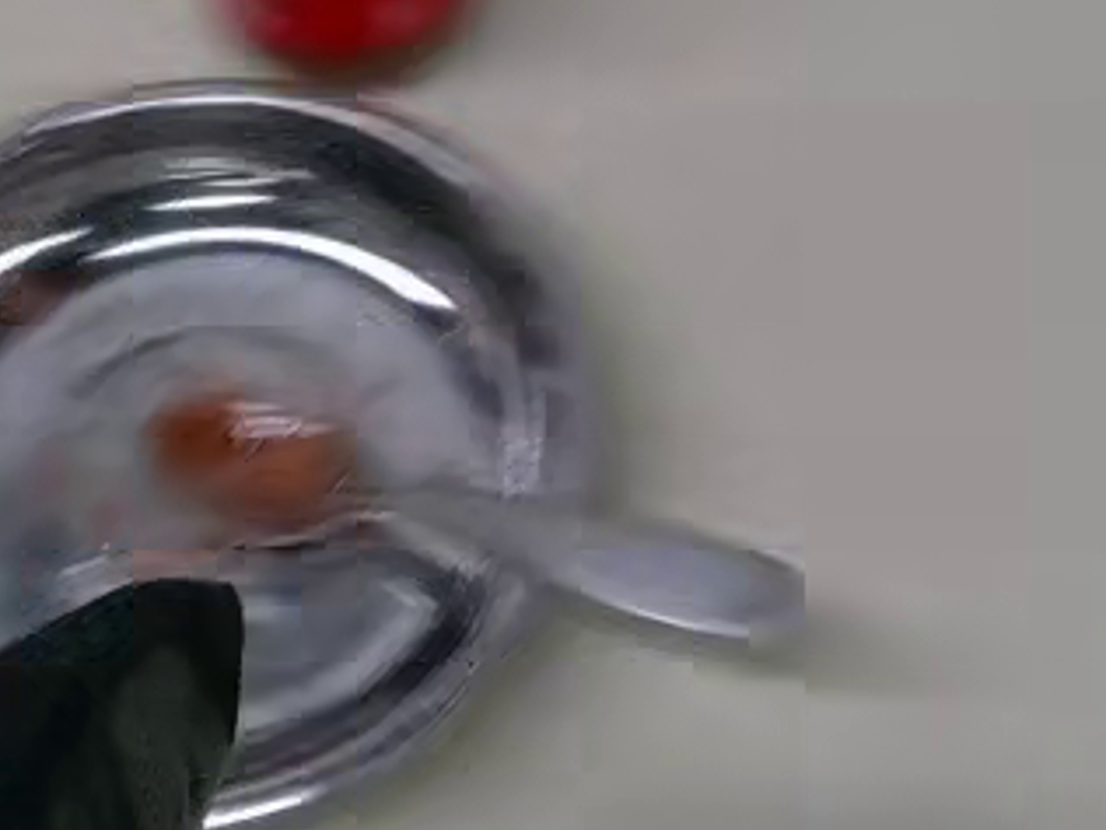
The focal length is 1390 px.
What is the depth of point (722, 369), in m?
0.260
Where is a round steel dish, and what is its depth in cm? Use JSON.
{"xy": [155, 239], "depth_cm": 26.4}
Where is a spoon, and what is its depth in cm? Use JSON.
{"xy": [281, 474], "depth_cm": 24.7}
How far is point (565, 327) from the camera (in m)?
0.244
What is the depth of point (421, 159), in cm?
26.1
